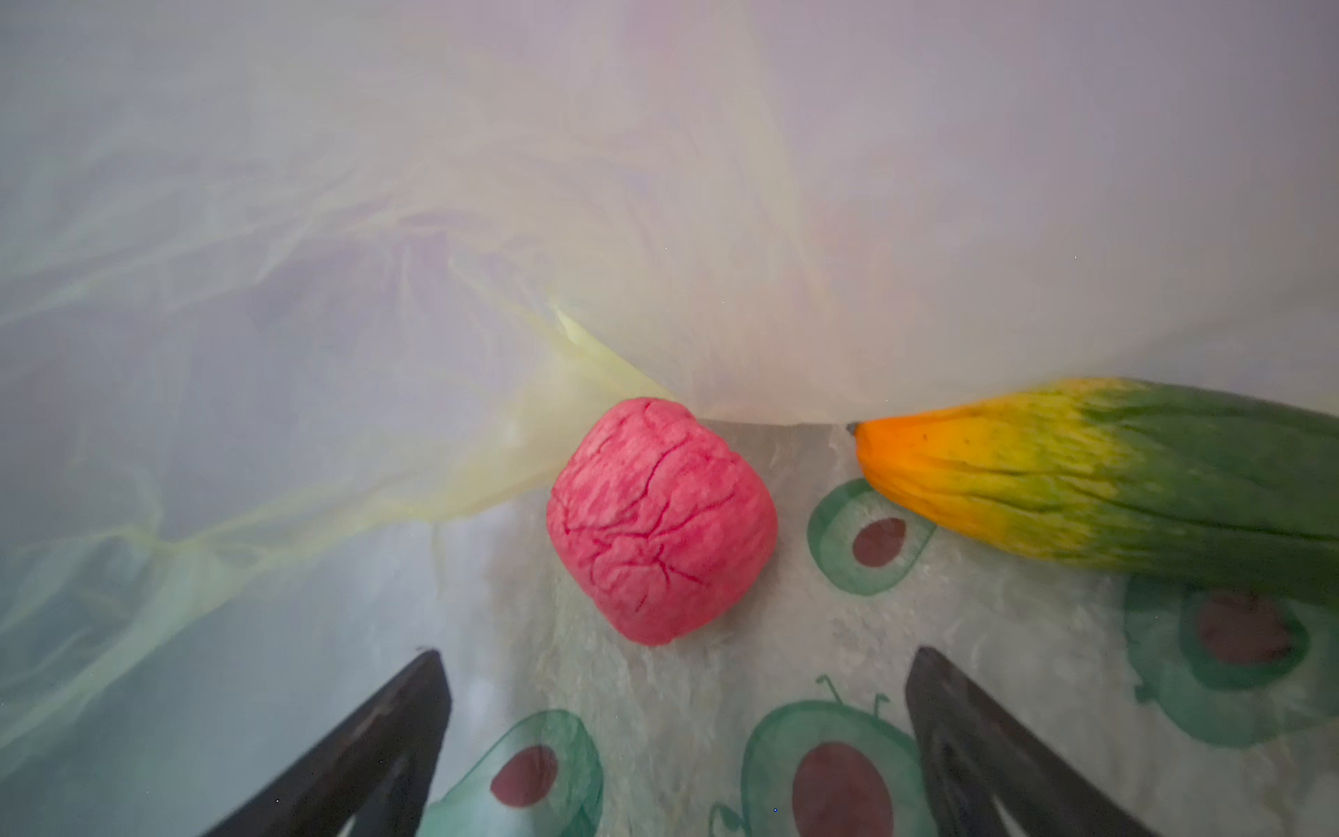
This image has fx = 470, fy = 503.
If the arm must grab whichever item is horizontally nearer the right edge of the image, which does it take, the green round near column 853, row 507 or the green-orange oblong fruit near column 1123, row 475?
the green-orange oblong fruit

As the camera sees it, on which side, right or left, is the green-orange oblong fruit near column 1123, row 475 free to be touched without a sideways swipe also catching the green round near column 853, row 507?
right

